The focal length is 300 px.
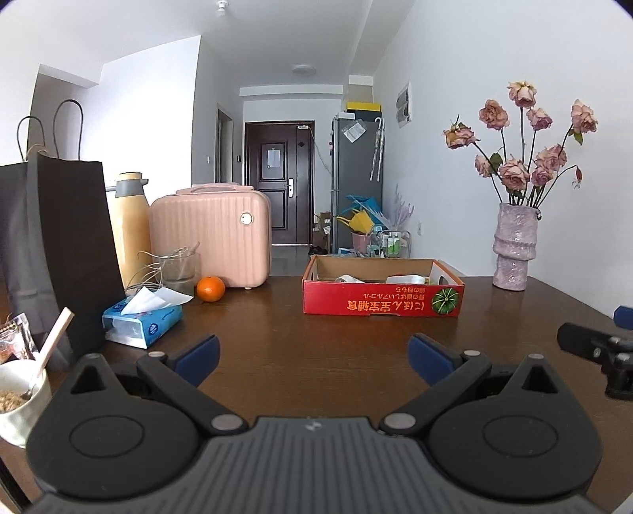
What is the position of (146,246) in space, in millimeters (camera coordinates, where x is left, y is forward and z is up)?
(448, 700, 44)

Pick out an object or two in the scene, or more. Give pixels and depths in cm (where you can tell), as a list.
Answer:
- dark wooden table [317, 348]: 46.6 cm
- yellow thermos [131, 225]: 67.0 cm
- glass jar [180, 269]
- spoon [55, 339]
- red cardboard box [382, 303]: 57.0 cm
- tissue pack [143, 318]: 42.5 cm

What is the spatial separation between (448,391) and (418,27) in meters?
2.568

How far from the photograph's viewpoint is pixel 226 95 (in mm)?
3570

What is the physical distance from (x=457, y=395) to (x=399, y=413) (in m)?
0.019

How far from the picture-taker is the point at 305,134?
4.706 meters

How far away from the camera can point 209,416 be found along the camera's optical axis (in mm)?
60

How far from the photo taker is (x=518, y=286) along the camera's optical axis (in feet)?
2.322

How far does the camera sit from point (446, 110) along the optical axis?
150.2cm

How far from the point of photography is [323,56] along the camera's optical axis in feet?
10.160

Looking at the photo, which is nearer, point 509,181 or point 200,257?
point 509,181

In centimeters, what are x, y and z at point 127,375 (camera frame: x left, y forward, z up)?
(6.1, 7.7, -3.6)

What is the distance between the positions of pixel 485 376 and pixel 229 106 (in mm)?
4611

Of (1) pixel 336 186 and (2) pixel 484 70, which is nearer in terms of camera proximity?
(2) pixel 484 70

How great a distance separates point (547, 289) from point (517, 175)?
0.440 meters

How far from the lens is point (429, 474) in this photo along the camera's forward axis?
0.136ft

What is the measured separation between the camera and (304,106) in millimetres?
4531

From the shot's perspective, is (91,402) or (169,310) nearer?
(91,402)
